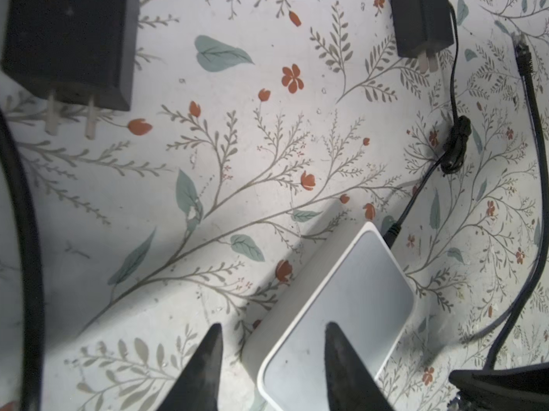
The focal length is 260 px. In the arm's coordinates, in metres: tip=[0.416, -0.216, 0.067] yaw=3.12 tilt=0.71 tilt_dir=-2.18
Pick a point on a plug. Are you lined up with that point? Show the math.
Plug: pixel (421, 5)
Spot straight below the gripper: (230, 301)
Offset right in the picture ~ 0.130 m
Offset up in the picture ~ 0.184 m
Picture right, in the arm's axes = (cos(yaw), sin(yaw)) = (cos(3.12), sin(3.12)) = (-1.000, 0.022)
Picture up, in the arm's axes = (-sin(yaw), cos(yaw)) = (-0.022, -1.000)
Move = offset right * picture right + offset up * picture up = 0.130 * (-1.000, 0.022) + 0.184 * (-0.022, -1.000) = (-0.134, -0.181) m
New position = tip + move = (0.416, -0.216) + (-0.134, -0.181) = (0.282, -0.397) m
Distance to move = sqrt((-0.134)**2 + (-0.181)**2) = 0.225 m
Lined up (within 0.02 m)? 0.225 >= 0.02, so no
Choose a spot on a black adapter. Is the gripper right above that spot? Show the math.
Black adapter: pixel (73, 14)
Spot straight below the gripper: (230, 301)
Offset right in the picture ~ -0.067 m
Offset up in the picture ~ 0.108 m
Picture right, in the arm's axes = (cos(yaw), sin(yaw)) = (cos(3.12), sin(3.12)) = (-1.000, 0.022)
Picture up, in the arm's axes = (-sin(yaw), cos(yaw)) = (-0.022, -1.000)
Move = offset right * picture right + offset up * picture up = -0.067 * (-1.000, 0.022) + 0.108 * (-0.022, -1.000) = (0.065, -0.109) m
New position = tip + move = (0.416, -0.216) + (0.065, -0.109) = (0.481, -0.325) m
Distance to move = sqrt(0.065**2 + (-0.109)**2) = 0.127 m
Lined up (within 0.02 m)? 0.127 >= 0.02, so no
